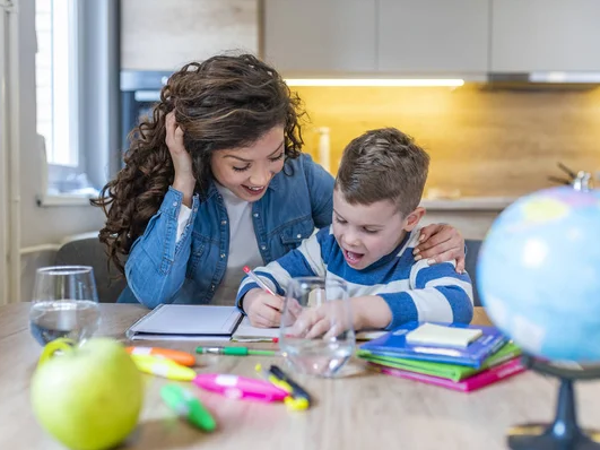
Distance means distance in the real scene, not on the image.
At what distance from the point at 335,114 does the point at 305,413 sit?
2803mm

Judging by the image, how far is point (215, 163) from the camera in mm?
1471

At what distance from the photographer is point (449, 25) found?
9.79 ft

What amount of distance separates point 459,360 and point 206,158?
860mm

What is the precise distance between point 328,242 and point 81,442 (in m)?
0.89

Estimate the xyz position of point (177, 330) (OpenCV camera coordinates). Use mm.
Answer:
(-196, 170, 1052)

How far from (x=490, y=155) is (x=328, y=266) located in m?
2.21

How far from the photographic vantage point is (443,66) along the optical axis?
3007 millimetres

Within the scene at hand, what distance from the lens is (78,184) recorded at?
2664mm

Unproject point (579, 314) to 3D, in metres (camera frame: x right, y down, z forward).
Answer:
(0.22, 0.07, 0.50)

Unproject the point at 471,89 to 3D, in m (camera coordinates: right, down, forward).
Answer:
(0.88, -0.69, 3.31)

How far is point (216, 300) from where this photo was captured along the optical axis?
1.65m

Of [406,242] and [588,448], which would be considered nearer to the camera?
[588,448]

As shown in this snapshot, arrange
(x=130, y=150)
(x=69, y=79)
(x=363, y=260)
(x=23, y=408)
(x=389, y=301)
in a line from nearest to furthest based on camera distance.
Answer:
(x=23, y=408), (x=389, y=301), (x=363, y=260), (x=130, y=150), (x=69, y=79)

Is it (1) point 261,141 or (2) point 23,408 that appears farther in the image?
(1) point 261,141

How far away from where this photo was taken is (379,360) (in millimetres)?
840

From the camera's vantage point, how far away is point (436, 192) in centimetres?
328

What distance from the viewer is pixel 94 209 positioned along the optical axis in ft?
8.80

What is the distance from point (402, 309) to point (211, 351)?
317mm

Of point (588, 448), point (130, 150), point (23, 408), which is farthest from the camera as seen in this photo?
point (130, 150)

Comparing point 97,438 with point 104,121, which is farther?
point 104,121

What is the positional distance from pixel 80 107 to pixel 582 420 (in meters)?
2.53

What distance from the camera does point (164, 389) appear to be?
68 centimetres
